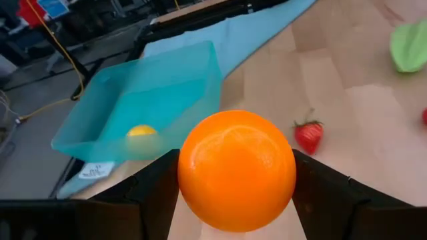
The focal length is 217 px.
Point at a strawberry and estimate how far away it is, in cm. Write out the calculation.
Location: (308, 136)
Endpoints: (295, 137), (322, 137)
Size in pixels = 322 - 295 = 27 px
Real size ≈ 2.8 cm
Distance = focal length × real size / size in pixels = 217 × 2.8 / 27 = 22.5 cm
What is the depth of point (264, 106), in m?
0.32
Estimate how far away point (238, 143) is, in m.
0.08
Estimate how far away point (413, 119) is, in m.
0.23
